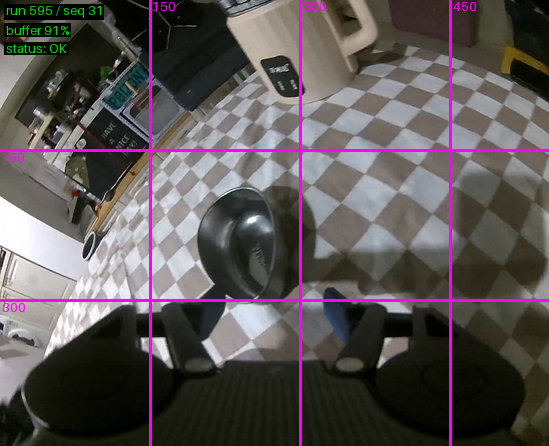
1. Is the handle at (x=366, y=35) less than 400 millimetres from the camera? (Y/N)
Y.
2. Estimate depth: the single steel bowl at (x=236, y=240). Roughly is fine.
Around 228 millimetres.
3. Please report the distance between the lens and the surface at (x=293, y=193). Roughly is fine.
Around 256 millimetres.
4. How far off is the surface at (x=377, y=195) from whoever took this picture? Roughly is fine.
Around 212 millimetres.
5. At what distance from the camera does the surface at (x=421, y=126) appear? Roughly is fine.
Around 217 millimetres.
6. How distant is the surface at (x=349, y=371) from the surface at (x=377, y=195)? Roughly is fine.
Around 188 millimetres.
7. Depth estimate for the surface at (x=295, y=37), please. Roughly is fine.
Around 214 millimetres.
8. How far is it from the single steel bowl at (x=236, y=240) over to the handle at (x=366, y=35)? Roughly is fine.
Around 259 millimetres.
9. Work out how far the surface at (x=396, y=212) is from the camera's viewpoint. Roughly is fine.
Around 198 millimetres.
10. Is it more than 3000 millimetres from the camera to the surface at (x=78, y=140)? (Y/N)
N.
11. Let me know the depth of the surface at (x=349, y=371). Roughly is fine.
Around 53 millimetres.
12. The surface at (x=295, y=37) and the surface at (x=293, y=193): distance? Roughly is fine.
Around 175 millimetres.
